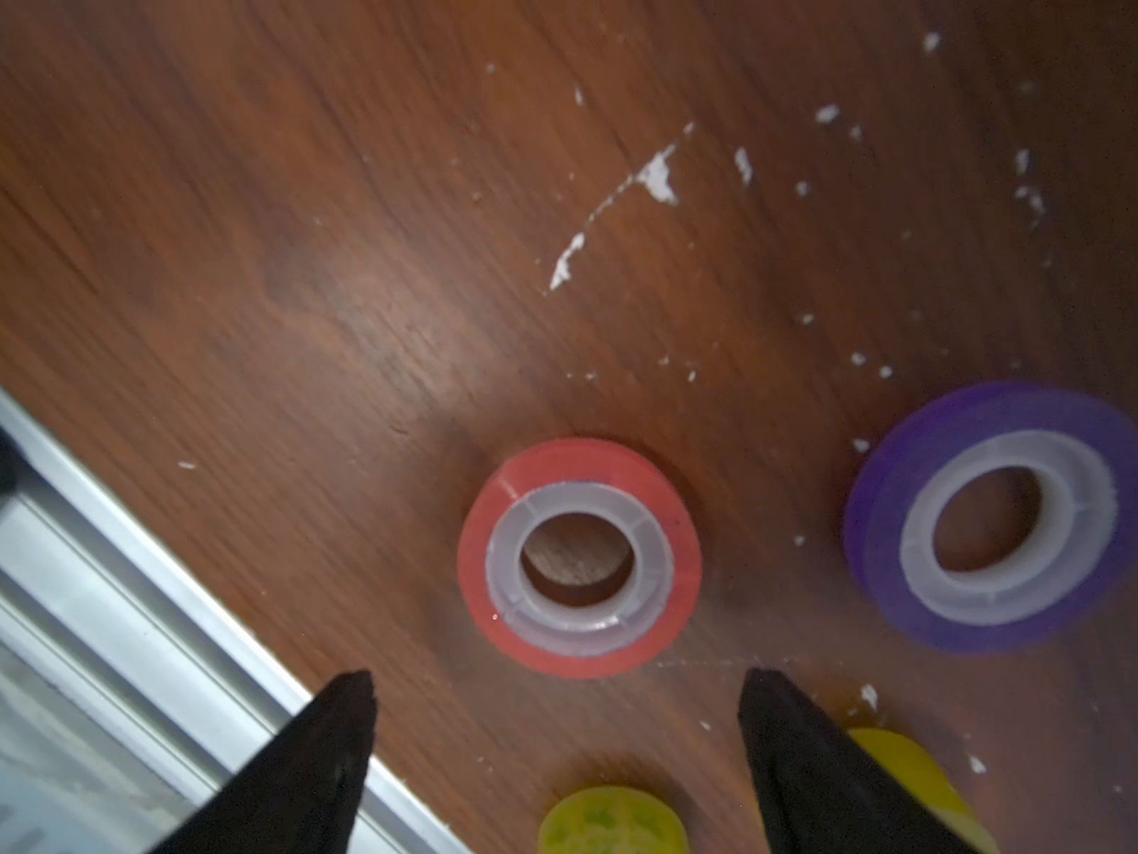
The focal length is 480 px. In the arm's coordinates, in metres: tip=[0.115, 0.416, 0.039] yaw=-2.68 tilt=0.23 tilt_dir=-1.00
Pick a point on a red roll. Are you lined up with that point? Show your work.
Red roll: at (580, 554)
Spot straight below the gripper: (538, 651)
Error right in the image ≈ 0.009 m
Error up in the image ≈ 0.020 m
Image right, in the arm's axes = (cos(yaw), sin(yaw)) = (cos(-2.68), sin(-2.68)) = (-0.895, -0.445)
Image up, in the arm's axes = (-sin(yaw), cos(yaw)) = (0.445, -0.895)
Move = error right * image right + error up * image up = 0.009 * (-0.895, -0.445) + 0.020 * (0.445, -0.895) = (0.001, -0.022) m
New position = tip + move = (0.115, 0.416) + (0.001, -0.022) = (0.116, 0.394) m
Distance to move = sqrt(0.001^2 + (-0.022)^2) = 0.022 m
Lined up (within 0.02 m)? 0.022 >= 0.02, so no
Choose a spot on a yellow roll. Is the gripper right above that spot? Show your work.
Yellow roll: at (611, 822)
Spot straight below the gripper: (538, 651)
Error right in the image ≈ 0.019 m
Error up in the image ≈ -0.049 m
Image right, in the arm's axes = (cos(yaw), sin(yaw)) = (cos(-2.68), sin(-2.68)) = (-0.895, -0.445)
Image up, in the arm's axes = (-sin(yaw), cos(yaw)) = (0.445, -0.895)
Move = error right * image right + error up * image up = 0.019 * (-0.895, -0.445) + (-0.049) * (0.445, -0.895) = (-0.039, 0.035) m
New position = tip + move = (0.115, 0.416) + (-0.039, 0.035) = (0.076, 0.451) m
Distance to move = sqrt((-0.039)^2 + 0.035^2) = 0.052 m
Lined up (within 0.02 m)? 0.052 >= 0.02, so no
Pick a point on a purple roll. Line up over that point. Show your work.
Purple roll: at (1002, 517)
Spot straight below the gripper: (538, 651)
Error right in the image ≈ 0.102 m
Error up in the image ≈ 0.031 m
Image right, in the arm's axes = (cos(yaw), sin(yaw)) = (cos(-2.68), sin(-2.68)) = (-0.895, -0.445)
Image up, in the arm's axes = (-sin(yaw), cos(yaw)) = (0.445, -0.895)
Move = error right * image right + error up * image up = 0.102 * (-0.895, -0.445) + 0.031 * (0.445, -0.895) = (-0.077, -0.073) m
New position = tip + move = (0.115, 0.416) + (-0.077, -0.073) = (0.038, 0.343) m
Distance to move = sqrt((-0.077)^2 + (-0.073)^2) = 0.106 m
Lined up before moving (within 0.02 m)? 0.106 >= 0.02, so no
